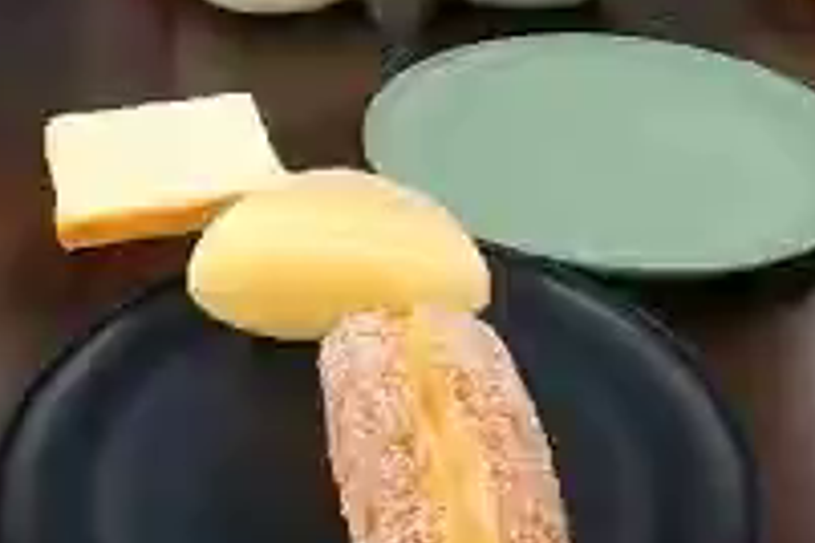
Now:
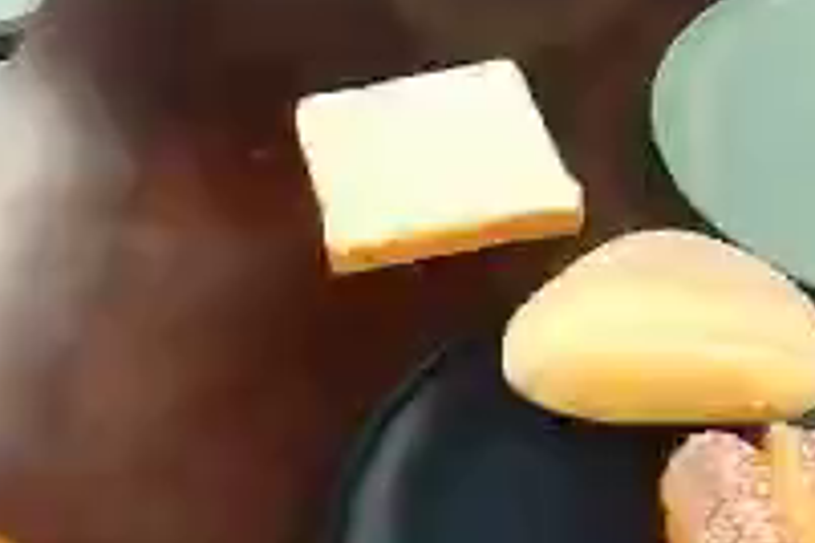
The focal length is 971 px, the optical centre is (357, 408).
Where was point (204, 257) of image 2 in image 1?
out of view
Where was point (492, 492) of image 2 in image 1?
[177, 396]
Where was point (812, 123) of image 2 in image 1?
[498, 138]
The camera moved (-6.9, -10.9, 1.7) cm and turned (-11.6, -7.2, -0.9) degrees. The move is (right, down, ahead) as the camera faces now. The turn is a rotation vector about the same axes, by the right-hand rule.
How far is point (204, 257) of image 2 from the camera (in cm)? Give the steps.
Match in image 1: out of view, so can't triangulate
Depth by eye ≈ 44.2 cm
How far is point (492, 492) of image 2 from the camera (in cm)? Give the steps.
Match in image 1: (177, 396)
Lens distortion: small
Corrected for the turn = (177, 396) rotated by (11.6, 7.2, 0.9) degrees = (300, 196)
Parallax in y = 196 − 492 = -296 px
Pixels from centre = 196 − 408 = -212 px
Depth = (focal length × move down − pixels from centre × move ahead) ÷ parallax = (971 × (-10.9) − (-212) × 1.7) ÷ (-296) = (-10583.9 − (-360.4)) ÷ (-296) = -10223.5 ÷ (-296) = 34.5 cm
